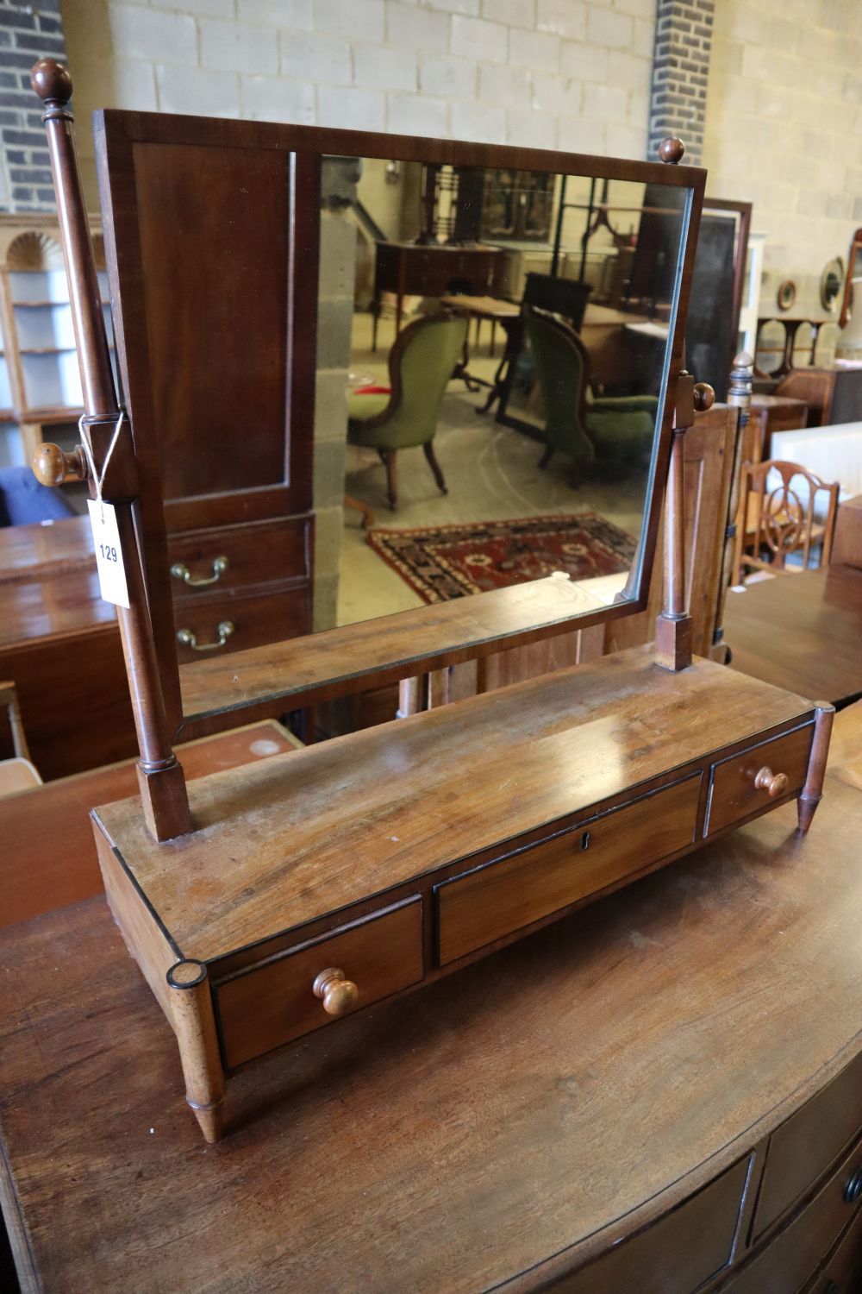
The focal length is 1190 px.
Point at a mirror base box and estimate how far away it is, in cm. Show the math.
Location: (434, 844)
Opposite edges: (140, 957), (827, 709)
Size in pixels = sqrt((827 - 140)^2 + (957 - 709)^2) = 730 px
Physical size: about 57.1 cm
Distance from the camera = focal length * physical size / size in pixels = 1190 * 57.1 / 730 = 93.1 cm
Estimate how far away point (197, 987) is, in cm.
75.7
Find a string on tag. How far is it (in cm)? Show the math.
Location: (108, 458)
Opposite edges: (100, 518), (121, 409)
Size in pixels = sqrt((121 - 100)^2 + (518 - 409)^2) = 111 px
Physical size: about 7.5 cm
Distance from the camera = focal length * physical size / size in pixels = 1190 * 7.5 / 111 = 80.4 cm
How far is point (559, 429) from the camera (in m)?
1.093
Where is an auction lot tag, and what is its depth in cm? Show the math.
Location: (108, 553)
Opposite edges: (98, 499), (118, 606)
Size in pixels = sqrt((118 - 98)^2 + (606 - 499)^2) = 109 px
Physical size: about 7.6 cm
Distance from the camera = focal length * physical size / size in pixels = 1190 * 7.6 / 109 = 83.0 cm
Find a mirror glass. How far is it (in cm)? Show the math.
Location: (484, 382)
Opposite edges: (438, 599), (531, 172)
Size in pixels = sqrt((531 - 438)^2 + (599 - 172)^2) = 437 px
Physical size: about 37.4 cm
Distance from the camera = focal length * physical size / size in pixels = 1190 * 37.4 / 437 = 101.8 cm
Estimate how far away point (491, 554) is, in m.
1.092
